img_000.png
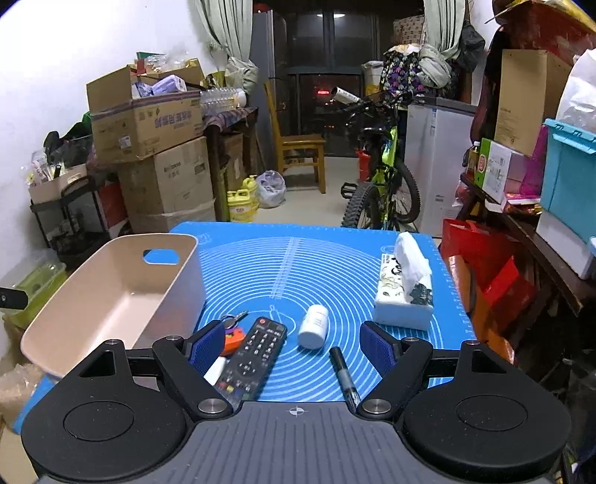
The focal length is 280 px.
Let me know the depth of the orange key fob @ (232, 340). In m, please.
0.374 m.

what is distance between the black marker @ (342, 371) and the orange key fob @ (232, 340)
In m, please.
0.156 m.

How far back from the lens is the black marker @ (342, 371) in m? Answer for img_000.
0.332 m.

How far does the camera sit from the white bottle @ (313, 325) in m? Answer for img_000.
0.372 m.

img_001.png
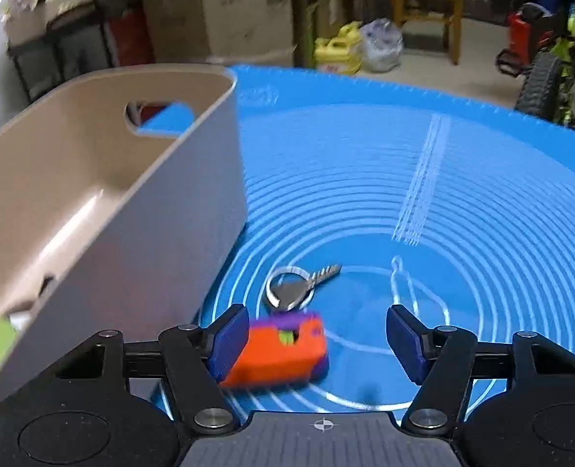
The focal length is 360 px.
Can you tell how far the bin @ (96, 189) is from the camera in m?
0.334 m.

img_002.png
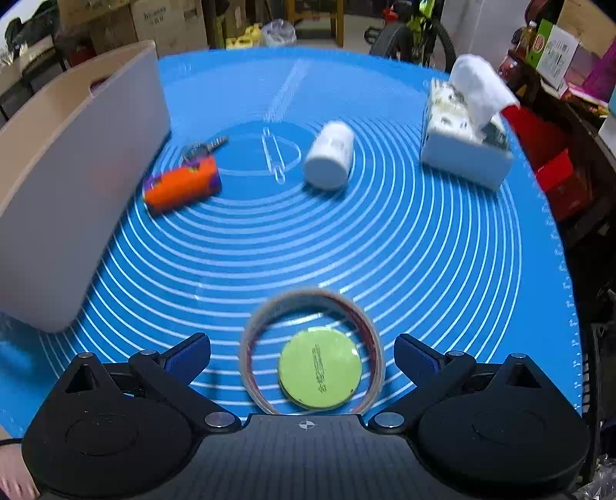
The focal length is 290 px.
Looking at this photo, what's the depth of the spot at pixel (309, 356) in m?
0.159 m.

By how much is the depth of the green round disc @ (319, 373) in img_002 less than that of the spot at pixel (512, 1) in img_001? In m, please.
1.907 m.

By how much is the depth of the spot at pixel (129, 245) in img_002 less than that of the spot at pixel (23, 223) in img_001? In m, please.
0.050 m.

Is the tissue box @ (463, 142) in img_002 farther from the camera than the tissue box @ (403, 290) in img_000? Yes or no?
No.

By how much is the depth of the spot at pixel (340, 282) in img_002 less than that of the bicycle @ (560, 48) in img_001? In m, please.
0.420 m.

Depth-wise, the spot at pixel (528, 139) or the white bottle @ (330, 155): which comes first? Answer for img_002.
The white bottle @ (330, 155).

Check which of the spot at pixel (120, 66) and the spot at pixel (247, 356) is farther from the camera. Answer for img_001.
The spot at pixel (120, 66).

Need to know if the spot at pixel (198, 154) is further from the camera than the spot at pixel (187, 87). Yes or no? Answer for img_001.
No.

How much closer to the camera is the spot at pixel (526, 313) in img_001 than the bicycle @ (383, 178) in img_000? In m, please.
0.869 m.

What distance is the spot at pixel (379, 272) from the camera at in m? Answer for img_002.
0.203 m.

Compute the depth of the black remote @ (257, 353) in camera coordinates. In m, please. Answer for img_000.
0.355 m.

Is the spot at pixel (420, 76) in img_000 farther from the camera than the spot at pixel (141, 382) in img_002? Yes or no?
Yes.

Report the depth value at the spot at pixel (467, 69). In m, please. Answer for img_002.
0.211 m.

